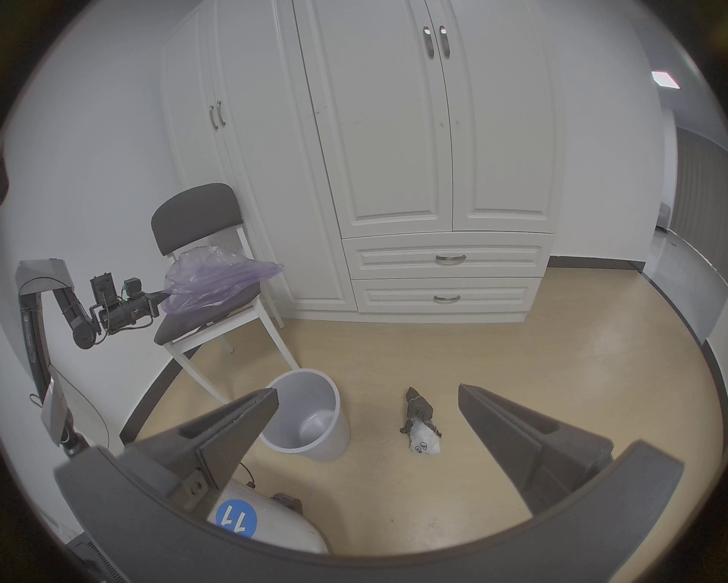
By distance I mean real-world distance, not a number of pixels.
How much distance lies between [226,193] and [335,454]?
39.36 inches

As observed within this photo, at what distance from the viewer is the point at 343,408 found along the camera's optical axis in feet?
2.09

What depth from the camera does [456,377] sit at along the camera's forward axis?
654 millimetres

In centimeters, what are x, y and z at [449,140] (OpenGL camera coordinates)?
(24.9, 44.0, -45.7)

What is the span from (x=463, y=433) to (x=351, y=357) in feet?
1.69

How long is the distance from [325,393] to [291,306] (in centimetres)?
60.0

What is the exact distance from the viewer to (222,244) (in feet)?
2.81

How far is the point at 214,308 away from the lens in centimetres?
48.1

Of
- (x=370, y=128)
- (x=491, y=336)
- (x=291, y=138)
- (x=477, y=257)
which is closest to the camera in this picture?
(x=370, y=128)

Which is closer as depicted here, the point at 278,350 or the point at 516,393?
the point at 516,393

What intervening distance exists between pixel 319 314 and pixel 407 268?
532 mm

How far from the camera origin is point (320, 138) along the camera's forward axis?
52.1 cm

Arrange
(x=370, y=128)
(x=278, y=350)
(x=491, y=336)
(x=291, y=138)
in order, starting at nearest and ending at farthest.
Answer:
(x=370, y=128) → (x=291, y=138) → (x=491, y=336) → (x=278, y=350)

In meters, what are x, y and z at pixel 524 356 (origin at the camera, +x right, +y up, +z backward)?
(0.652, -0.262, -0.643)

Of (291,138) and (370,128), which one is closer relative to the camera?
(370,128)

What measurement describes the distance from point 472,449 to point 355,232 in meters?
0.81

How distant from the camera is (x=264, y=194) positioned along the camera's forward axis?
0.67 m

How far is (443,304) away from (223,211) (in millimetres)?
996

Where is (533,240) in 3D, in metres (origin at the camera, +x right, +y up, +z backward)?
(0.602, 0.184, -0.554)

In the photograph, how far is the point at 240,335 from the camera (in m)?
1.04

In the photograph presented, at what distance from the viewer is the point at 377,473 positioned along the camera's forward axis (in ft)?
1.45

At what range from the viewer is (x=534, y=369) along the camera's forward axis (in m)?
0.59

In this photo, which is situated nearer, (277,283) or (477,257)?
(477,257)
